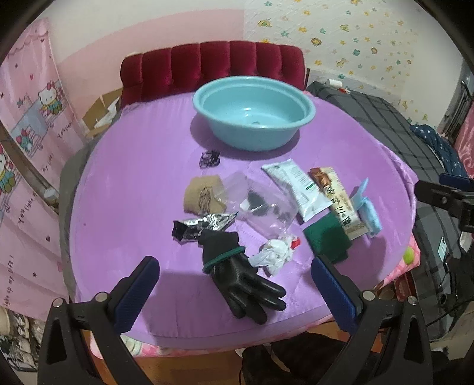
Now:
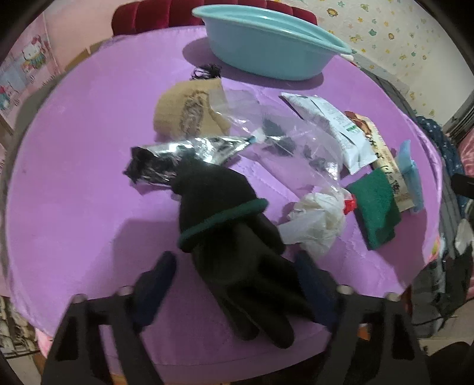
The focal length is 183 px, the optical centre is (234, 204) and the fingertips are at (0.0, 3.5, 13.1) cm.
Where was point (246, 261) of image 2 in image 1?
[235, 275]
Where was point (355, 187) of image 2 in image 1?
[309, 229]
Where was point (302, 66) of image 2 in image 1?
[275, 142]
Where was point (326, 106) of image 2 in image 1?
[294, 170]
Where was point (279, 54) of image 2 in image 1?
[257, 139]
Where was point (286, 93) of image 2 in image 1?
[265, 165]
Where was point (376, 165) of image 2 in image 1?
[332, 207]
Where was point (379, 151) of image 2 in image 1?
[336, 196]
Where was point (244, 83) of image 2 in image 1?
[237, 160]
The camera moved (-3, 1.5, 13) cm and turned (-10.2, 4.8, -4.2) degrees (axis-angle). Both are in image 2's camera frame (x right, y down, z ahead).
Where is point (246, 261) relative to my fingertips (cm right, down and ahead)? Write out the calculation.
Match in image 1: (235, 275)
Lens distortion: small
With the camera's turn undone = (235, 275) rotated by (10.2, -4.8, 4.2) degrees = (216, 239)
Shift in x = 216 - 246 = -30 px
Pixels from centre = 216 - 234 = -18 px
Depth = (focal length * move right - pixels from centre * move ahead) / shift = (183 * (-3) - (-18) * 13) / (-30) = (-549 - (-234)) / (-30) = -315 / (-30) = 10.5 cm
Right of the camera = (x - centre x) * depth / focal length = (246 - 234) * 10.5 / 183 = 0.7 cm
Down from the camera = (y - centre y) * depth / focal length = (261 - 204) * 10.5 / 183 = 3.3 cm
Offset = (right, down, depth) - fingertips = (0.7, 3.3, 10.5) - (0.0, 3.5, 13.1) = (0.7, -0.2, -2.6) cm
Between the fingers? yes
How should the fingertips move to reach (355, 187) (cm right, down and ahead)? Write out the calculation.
Match in image 1: (309, 229)
Lens distortion: too large to triangulate
Depth ≈ 16.1 cm
Right of the camera ≈ 12.8 cm
Down from the camera ≈ -1.8 cm
Offset = (right, down, depth) - fingertips = (12.8, -1.8, 16.1) - (0.0, 3.5, 13.1) = (12.8, -5.3, 3.0) cm
Between the fingers? no
